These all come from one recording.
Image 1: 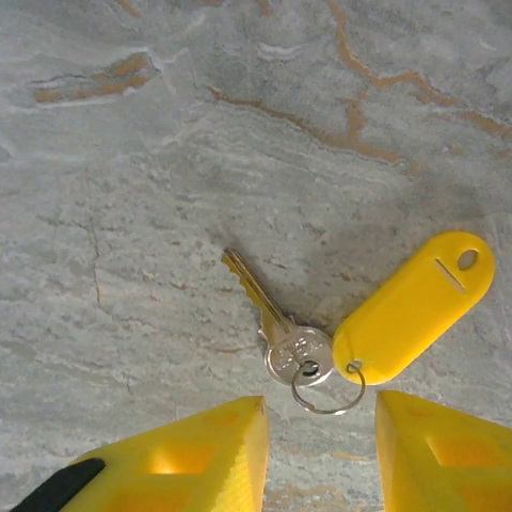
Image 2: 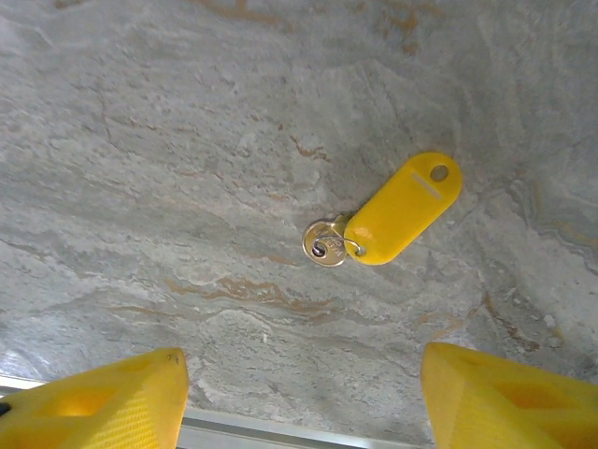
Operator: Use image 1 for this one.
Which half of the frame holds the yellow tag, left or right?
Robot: right
